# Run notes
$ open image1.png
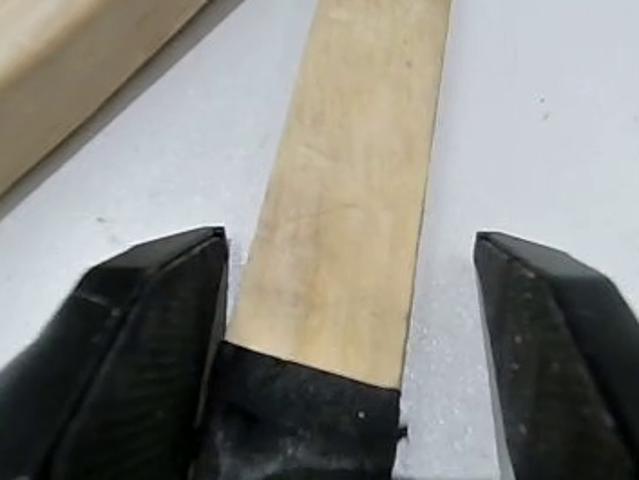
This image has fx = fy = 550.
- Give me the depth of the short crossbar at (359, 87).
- Approximately 10.6 centimeters.
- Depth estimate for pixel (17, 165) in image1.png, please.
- Approximately 10.8 centimeters.
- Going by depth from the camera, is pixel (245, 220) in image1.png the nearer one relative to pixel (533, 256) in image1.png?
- No.
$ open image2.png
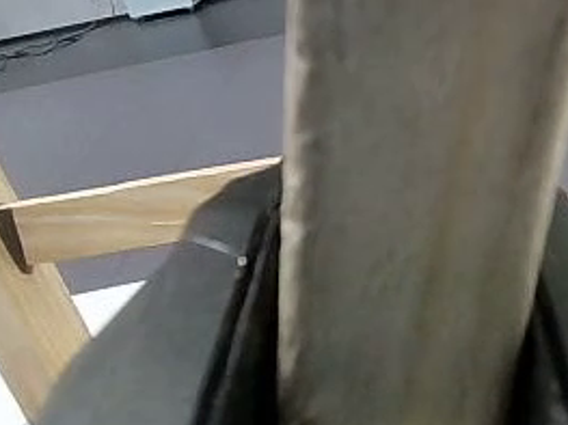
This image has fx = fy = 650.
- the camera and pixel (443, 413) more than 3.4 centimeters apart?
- Yes.
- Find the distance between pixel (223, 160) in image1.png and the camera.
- Approximately 11.7 centimeters.
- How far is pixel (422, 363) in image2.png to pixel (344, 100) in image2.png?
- Approximately 2.7 centimeters.
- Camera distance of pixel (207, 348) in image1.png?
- Approximately 8.7 centimeters.
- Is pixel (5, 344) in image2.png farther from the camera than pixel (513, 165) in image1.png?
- Yes.
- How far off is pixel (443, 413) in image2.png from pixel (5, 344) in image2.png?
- Approximately 26.4 centimeters.
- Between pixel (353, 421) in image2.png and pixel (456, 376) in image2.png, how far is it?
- Approximately 1.1 centimeters.
